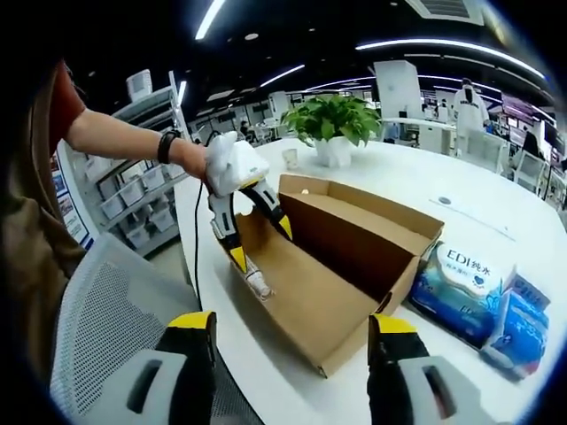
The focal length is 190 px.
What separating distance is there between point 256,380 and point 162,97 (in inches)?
106.68

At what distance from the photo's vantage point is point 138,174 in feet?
5.61

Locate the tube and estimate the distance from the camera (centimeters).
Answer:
[257, 281], 28.3 centimeters

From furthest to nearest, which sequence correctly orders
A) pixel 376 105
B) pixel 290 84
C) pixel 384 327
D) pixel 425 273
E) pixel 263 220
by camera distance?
1. pixel 290 84
2. pixel 376 105
3. pixel 263 220
4. pixel 425 273
5. pixel 384 327

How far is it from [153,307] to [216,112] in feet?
21.78

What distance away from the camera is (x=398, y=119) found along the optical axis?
266.5cm

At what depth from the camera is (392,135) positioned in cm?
335.6

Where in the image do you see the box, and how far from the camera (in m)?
[341,266], 0.300 m

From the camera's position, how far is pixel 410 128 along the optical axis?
3.24 metres

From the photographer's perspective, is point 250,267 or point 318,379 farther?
point 250,267

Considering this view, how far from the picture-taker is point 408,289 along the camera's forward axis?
19.4 cm

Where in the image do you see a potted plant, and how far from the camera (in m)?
(336, 124), 0.579 m

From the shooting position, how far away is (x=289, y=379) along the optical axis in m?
0.17

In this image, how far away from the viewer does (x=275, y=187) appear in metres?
0.66

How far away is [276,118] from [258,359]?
21.856ft

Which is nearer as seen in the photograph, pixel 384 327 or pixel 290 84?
pixel 384 327

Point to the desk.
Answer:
(457, 365)

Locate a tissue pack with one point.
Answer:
(465,288)

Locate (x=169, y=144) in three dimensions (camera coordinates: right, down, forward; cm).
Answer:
(-20.2, -14.0, 24.0)

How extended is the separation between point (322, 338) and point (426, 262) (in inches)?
6.69

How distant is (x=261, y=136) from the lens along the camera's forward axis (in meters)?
5.47

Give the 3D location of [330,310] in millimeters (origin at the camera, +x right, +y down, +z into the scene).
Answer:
(54, 113, 239)
